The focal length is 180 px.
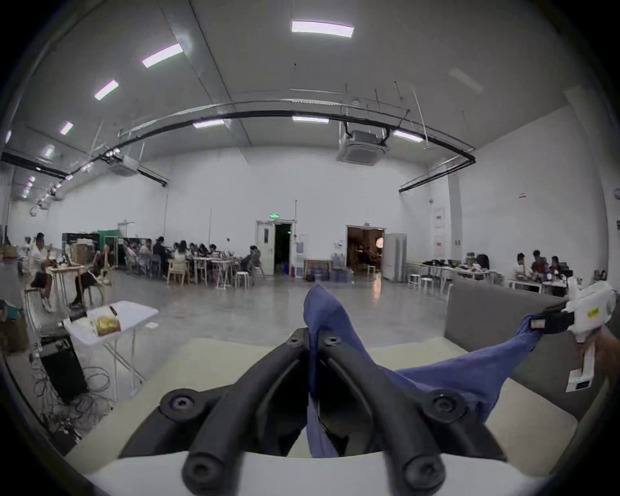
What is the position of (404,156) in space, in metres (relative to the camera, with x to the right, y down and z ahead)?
(4.124, -4.065, 6.772)

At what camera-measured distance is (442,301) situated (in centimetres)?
371.9

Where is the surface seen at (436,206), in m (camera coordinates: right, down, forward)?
(5.719, -1.898, 6.988)

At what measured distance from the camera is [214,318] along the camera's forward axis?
2.60 metres

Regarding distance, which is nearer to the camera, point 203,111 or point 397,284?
point 203,111

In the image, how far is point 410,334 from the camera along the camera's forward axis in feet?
7.69

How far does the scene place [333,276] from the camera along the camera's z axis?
250.60 inches

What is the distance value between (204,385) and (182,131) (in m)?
8.00

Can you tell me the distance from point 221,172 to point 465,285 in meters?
8.24

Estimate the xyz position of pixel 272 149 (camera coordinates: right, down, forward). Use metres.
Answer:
(-1.575, -4.097, 6.857)

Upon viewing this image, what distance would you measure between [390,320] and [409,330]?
0.47m

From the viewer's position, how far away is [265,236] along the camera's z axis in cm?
698.7

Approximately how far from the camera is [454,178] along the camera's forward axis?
19.963 ft

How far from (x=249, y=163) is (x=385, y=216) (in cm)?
606.9

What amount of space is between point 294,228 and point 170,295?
4853mm

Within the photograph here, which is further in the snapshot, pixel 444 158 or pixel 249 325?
pixel 444 158

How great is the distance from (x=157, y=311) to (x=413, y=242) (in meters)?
8.89

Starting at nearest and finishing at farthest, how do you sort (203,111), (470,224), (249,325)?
(249,325) → (203,111) → (470,224)

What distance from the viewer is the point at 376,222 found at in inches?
284.87

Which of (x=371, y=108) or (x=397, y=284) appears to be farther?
(x=397, y=284)

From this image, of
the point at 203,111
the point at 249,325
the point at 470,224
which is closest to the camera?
the point at 249,325

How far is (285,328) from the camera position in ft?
8.57

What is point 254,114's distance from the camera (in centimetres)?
286.4
